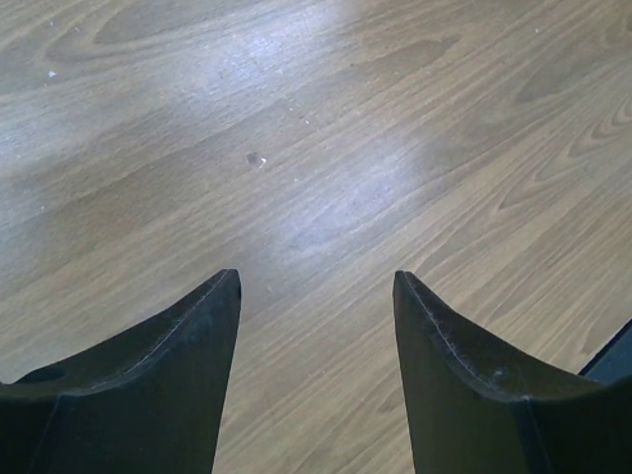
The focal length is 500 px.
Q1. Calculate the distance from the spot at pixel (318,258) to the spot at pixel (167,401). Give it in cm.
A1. 22.9 centimeters

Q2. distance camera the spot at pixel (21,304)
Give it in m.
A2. 0.246 meters

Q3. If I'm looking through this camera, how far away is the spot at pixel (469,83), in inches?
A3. 14.0 inches

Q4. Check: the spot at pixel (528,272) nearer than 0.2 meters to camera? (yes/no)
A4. no

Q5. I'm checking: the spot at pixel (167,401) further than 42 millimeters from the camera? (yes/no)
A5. yes

